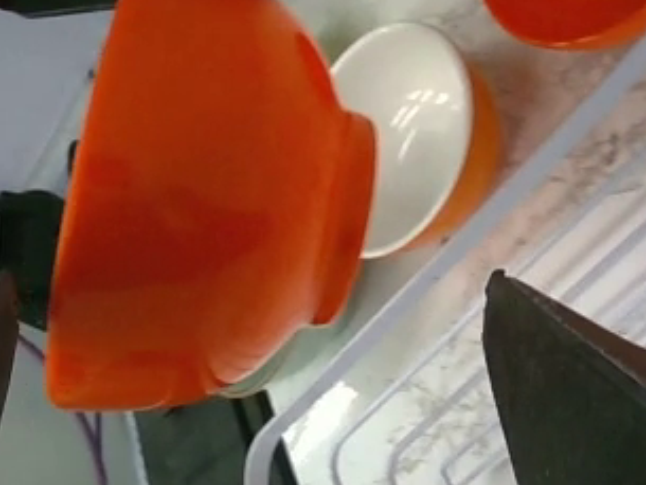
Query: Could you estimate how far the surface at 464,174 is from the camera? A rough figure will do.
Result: Approx. 36 cm
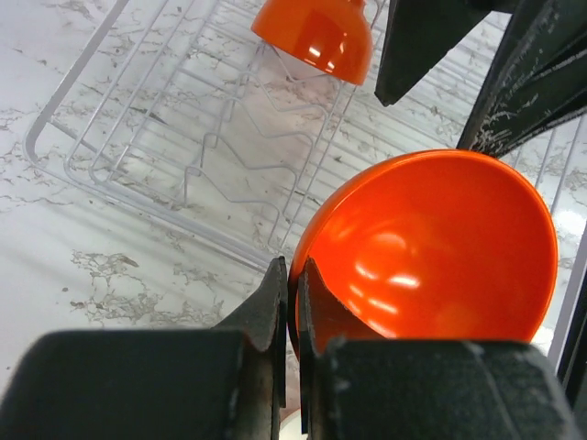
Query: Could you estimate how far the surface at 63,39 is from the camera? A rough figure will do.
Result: Approx. 37 cm
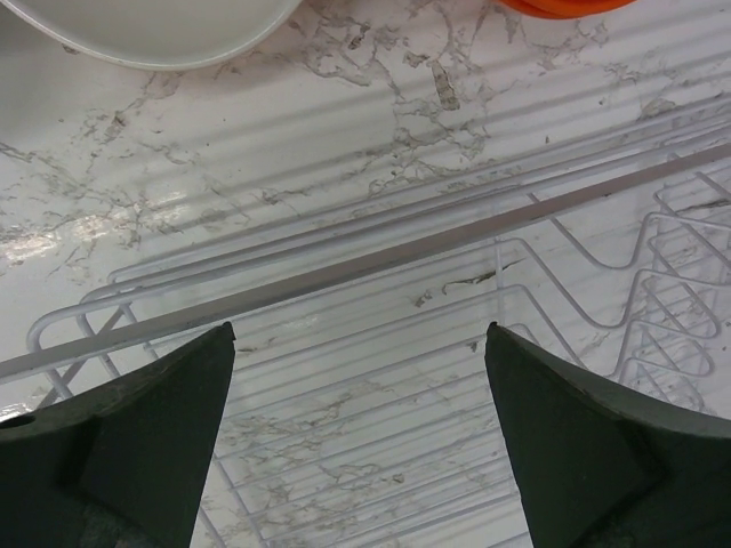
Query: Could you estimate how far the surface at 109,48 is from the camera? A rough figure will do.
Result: Approx. 14 cm
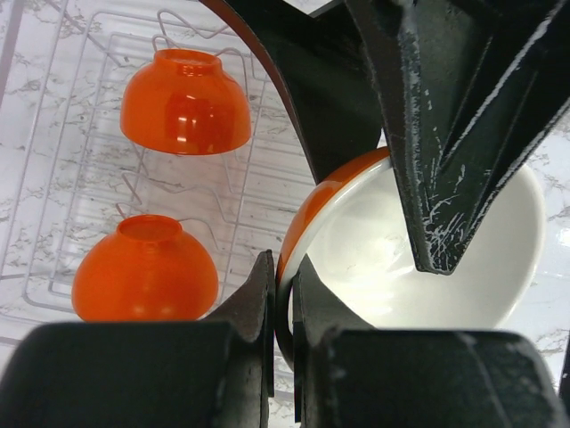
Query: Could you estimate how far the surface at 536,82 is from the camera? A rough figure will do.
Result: Approx. 9 cm
